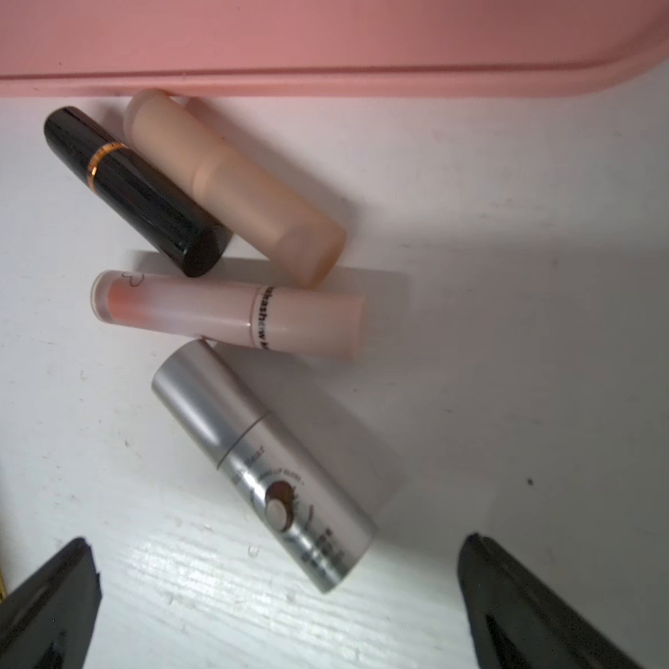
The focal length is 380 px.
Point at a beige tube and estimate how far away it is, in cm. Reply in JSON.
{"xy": [258, 207], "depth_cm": 11.5}
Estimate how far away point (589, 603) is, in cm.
10.0
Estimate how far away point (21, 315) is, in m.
0.163
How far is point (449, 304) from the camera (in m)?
0.113
